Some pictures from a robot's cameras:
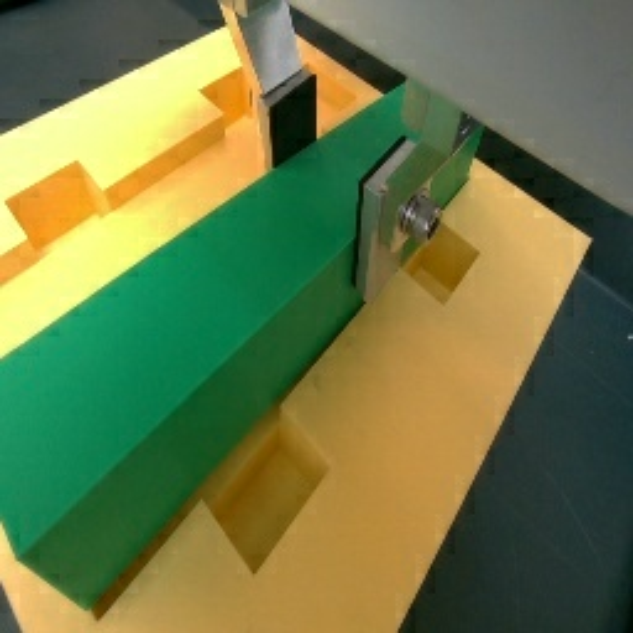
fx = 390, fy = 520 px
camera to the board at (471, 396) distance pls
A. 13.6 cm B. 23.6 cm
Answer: A
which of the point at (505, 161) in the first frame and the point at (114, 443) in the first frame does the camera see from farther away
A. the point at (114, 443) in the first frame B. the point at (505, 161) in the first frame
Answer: B
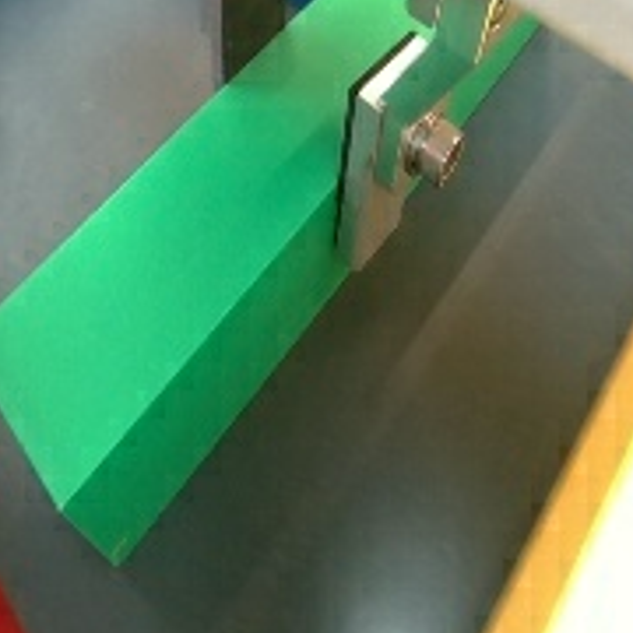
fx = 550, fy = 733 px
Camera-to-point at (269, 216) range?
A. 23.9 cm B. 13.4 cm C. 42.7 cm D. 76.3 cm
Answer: B
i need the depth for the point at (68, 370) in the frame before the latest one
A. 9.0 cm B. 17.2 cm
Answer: A
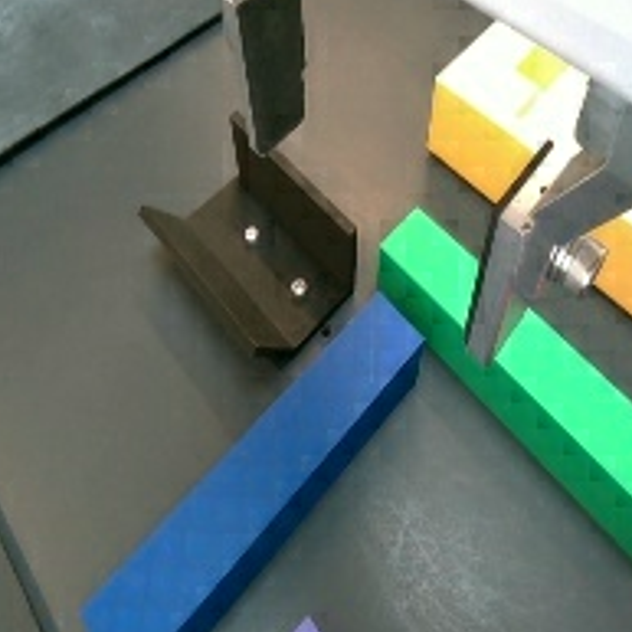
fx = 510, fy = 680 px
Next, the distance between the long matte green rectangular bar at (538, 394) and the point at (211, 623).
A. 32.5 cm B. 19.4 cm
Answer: B
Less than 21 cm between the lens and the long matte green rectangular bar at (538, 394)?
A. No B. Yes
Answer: A
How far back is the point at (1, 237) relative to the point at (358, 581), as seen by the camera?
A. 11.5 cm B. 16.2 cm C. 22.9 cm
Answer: A
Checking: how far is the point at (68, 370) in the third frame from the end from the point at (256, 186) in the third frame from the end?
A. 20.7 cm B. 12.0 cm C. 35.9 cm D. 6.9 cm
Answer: D
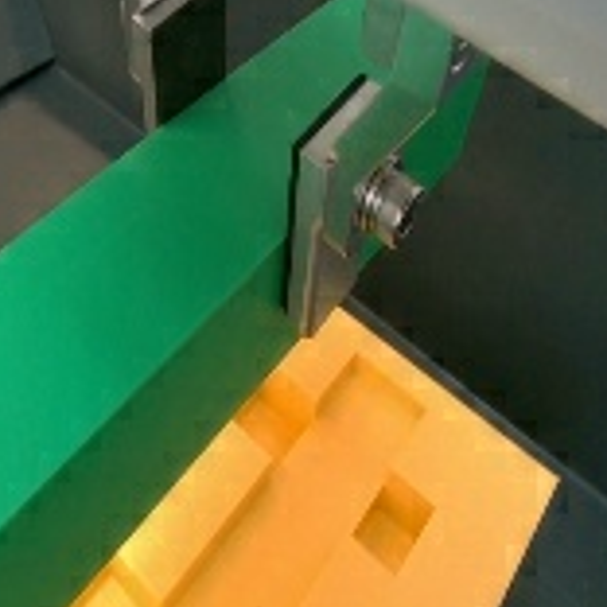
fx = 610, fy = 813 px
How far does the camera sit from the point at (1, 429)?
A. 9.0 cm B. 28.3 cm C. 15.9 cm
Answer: A
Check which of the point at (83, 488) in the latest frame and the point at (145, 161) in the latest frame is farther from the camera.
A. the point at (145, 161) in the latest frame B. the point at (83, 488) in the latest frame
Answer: A
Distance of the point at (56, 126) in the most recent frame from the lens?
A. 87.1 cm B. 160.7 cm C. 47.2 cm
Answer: C
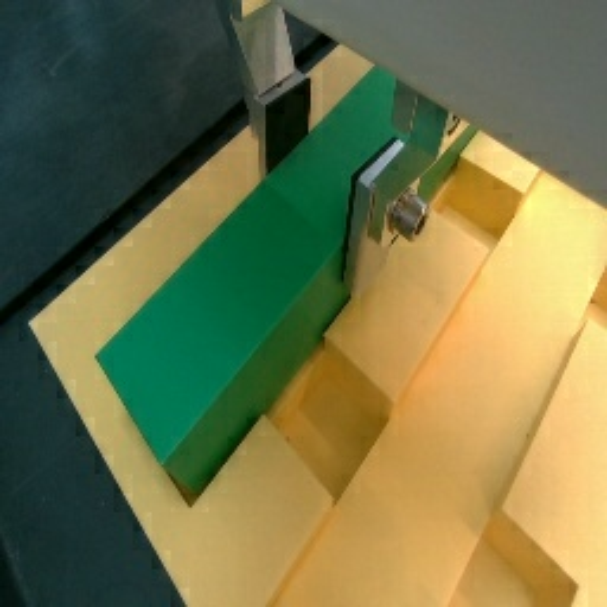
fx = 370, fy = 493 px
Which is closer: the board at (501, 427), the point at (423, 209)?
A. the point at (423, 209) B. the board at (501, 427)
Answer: A
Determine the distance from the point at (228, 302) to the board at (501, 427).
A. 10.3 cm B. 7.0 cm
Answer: A
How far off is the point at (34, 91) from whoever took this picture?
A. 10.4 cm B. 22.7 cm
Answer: B
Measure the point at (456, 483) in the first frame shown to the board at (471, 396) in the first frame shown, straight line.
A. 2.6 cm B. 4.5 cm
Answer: A
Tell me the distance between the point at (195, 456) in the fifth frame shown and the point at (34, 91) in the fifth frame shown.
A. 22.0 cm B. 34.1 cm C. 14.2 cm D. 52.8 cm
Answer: A
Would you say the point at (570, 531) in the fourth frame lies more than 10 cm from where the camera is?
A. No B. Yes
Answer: B
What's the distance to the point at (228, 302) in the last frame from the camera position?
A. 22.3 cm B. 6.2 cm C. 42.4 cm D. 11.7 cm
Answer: D
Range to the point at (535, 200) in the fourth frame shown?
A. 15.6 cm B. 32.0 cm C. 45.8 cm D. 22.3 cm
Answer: B
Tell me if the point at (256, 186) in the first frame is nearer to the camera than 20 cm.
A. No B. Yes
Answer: B
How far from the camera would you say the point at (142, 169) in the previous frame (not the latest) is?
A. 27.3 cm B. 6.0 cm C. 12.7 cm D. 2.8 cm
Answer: C
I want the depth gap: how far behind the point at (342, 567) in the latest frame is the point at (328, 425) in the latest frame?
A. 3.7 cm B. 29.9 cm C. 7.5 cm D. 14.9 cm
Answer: A
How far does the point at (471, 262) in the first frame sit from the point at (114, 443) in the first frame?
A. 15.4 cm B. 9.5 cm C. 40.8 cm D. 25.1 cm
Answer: A
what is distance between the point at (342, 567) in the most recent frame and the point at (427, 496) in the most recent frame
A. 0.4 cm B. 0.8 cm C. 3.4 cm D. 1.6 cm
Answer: C
